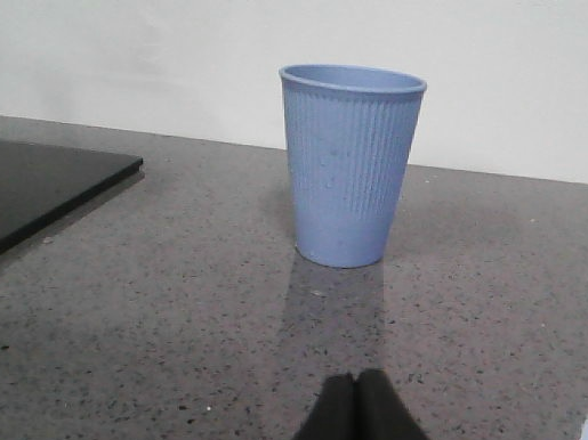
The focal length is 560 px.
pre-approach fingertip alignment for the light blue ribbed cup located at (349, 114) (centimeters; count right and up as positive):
0, 4
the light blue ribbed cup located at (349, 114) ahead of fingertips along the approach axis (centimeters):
19
